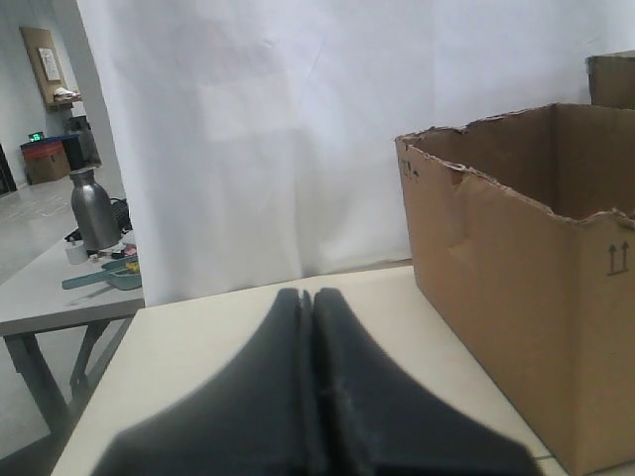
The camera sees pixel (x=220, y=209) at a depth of 66.2 cm.
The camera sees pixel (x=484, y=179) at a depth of 36.4 cm.
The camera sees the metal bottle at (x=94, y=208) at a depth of 99.8 cm.
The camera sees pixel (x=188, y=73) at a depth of 60.0 cm.
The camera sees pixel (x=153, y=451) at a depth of 5.2 cm.
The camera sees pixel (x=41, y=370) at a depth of 86.9 cm.
